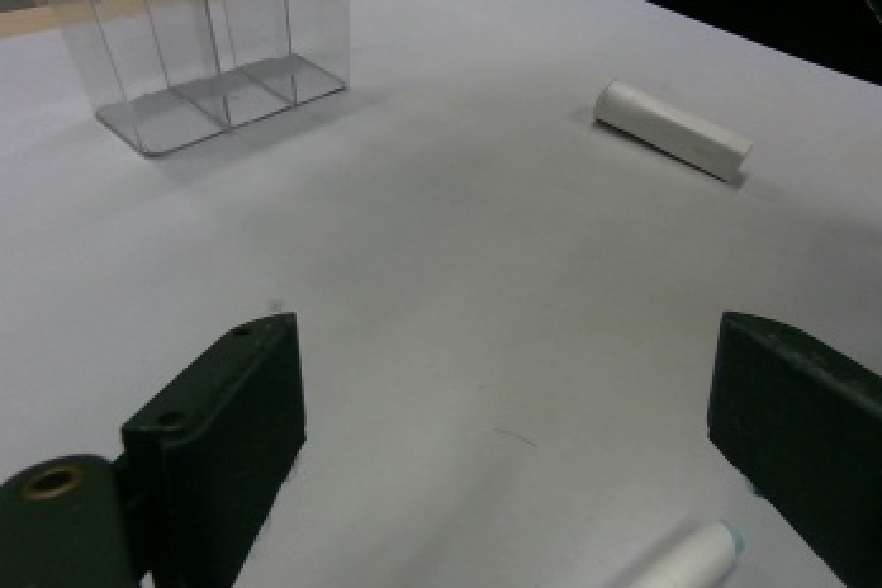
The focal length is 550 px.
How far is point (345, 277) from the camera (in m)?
0.222
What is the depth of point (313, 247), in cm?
23.2
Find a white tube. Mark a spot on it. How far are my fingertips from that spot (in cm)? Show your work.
Where the fingertips would meet: pixel (513, 335), depth ≈ 11.2 cm
White tube: pixel (683, 133), depth ≈ 30.6 cm
Forward = object depth − fingertip depth = 30.6 − 11.2 = 19.4 cm
Right of the fingertips ≈ 11.4 cm
Down from the fingertips ≈ -10.2 cm
Straight-line distance = √(forward² + right² + down²) = √(19.4² + 11.4² + (-10.2)²) = 24.7 cm
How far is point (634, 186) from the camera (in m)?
0.295
